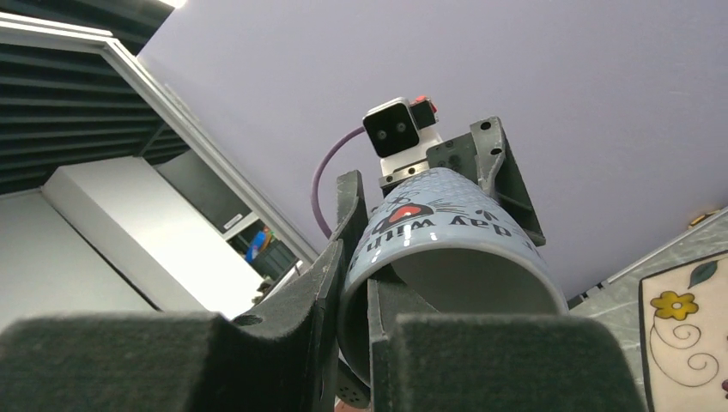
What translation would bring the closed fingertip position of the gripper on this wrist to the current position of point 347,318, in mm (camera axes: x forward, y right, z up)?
(-40, -1, -15)

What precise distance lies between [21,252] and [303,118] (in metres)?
3.744

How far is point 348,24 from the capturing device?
0.631m

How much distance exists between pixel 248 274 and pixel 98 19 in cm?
266.4

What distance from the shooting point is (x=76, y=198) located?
11.398 ft

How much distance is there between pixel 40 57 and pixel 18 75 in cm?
18.9

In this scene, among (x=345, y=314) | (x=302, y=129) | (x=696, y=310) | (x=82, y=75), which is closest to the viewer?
(x=345, y=314)

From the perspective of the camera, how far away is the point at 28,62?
264.7cm

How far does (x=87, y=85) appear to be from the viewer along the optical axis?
3079 mm

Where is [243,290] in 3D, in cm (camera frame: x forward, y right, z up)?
(397.0, -136.1, -92.1)

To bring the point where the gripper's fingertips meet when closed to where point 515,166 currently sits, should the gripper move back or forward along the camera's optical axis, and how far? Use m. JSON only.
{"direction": "forward", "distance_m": 0.112}

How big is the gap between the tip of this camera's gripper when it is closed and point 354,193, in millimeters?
146

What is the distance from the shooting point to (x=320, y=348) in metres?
0.085

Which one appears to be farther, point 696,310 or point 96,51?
point 96,51

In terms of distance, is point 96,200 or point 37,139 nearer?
point 37,139

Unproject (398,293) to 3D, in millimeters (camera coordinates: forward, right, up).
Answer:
(93, 7, -22)

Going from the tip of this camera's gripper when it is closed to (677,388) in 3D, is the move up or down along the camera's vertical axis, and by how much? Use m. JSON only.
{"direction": "down", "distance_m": 0.169}

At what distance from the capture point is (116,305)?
3352 mm

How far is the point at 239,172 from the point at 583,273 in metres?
0.688

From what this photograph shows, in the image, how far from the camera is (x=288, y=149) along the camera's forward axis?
717mm

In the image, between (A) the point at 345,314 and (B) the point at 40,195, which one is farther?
(B) the point at 40,195

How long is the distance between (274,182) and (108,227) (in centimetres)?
358.9

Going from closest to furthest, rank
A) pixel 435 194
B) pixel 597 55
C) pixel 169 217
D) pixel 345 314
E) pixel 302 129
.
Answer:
pixel 345 314 < pixel 435 194 < pixel 597 55 < pixel 302 129 < pixel 169 217

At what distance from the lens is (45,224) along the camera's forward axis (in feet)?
11.024

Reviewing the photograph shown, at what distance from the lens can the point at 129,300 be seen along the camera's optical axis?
346.0cm

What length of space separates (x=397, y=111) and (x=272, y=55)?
1.478ft

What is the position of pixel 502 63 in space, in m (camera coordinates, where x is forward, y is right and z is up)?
(0.607, 0.216, 0.230)
